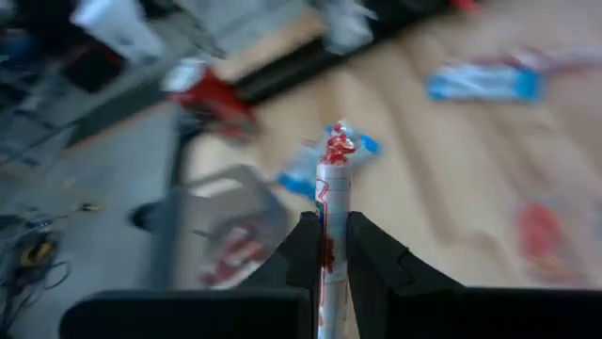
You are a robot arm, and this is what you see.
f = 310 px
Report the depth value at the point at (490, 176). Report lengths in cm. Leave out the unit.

26.6

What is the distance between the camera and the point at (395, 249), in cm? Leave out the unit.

7.6

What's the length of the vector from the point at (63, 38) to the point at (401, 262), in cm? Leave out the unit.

429.4

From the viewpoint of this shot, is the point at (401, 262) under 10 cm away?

Yes

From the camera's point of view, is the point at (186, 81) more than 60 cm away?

No

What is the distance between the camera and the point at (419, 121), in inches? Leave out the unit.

12.8

